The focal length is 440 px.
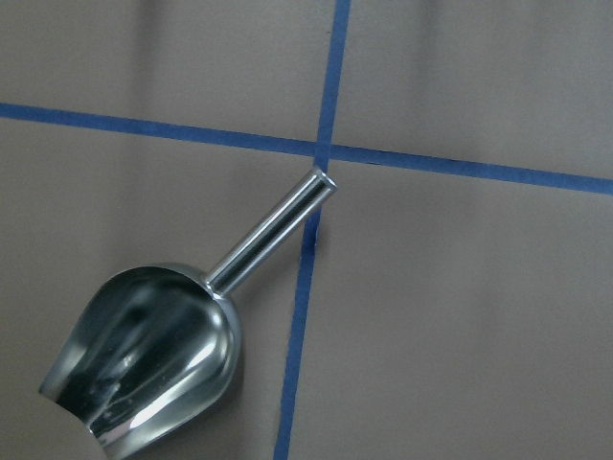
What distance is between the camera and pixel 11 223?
30.7cm

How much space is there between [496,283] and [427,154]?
10.0 centimetres

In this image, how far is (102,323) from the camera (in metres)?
0.280

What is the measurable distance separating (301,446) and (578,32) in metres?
0.342

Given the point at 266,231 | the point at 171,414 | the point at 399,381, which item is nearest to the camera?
the point at 266,231

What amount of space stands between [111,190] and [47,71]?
93 mm

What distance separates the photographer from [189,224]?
1.003 ft

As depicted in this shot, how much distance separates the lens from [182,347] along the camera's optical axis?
28.9 centimetres

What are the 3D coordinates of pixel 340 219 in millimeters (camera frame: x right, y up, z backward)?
(23, 6, -304)

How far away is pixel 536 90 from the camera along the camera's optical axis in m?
0.301

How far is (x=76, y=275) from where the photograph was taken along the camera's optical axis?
1.009 feet

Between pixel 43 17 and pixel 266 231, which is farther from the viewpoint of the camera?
pixel 43 17

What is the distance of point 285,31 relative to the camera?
0.302 m

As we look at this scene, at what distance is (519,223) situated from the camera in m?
0.303

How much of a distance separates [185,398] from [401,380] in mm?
145

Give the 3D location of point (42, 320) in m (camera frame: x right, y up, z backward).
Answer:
(-0.185, -0.064, -0.309)

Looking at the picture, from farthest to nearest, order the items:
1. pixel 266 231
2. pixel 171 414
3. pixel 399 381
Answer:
pixel 399 381 → pixel 171 414 → pixel 266 231

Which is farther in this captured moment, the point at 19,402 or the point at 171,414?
the point at 19,402

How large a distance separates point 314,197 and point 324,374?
13.1cm

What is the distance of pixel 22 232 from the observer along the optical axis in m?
0.307

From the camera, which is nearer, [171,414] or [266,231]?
[266,231]

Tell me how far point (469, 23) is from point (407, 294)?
18.9 cm

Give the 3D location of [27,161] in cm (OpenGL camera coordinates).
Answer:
(-19.4, 4.6, -30.6)
